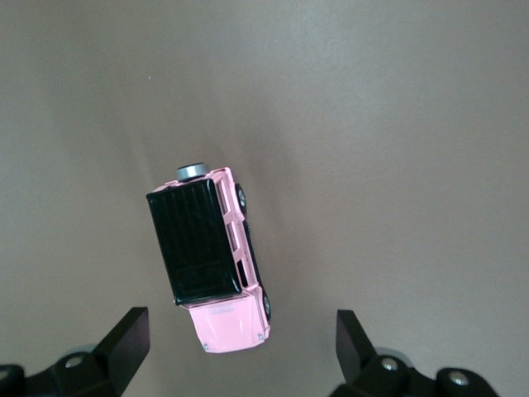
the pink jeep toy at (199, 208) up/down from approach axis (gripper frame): Up by 5.4 centimetres.
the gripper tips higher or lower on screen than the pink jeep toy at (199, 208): Lower.
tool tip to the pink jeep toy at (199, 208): 6.1 centimetres.
